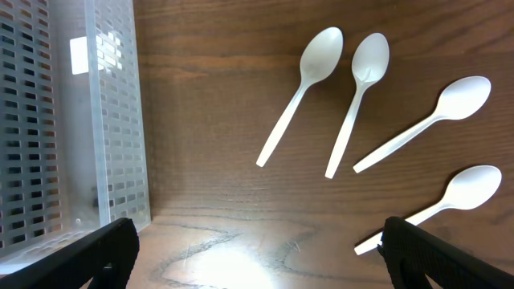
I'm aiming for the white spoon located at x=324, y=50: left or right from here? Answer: right
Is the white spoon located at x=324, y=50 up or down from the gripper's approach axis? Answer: up
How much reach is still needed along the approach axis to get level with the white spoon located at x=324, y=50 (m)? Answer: approx. 0.222m
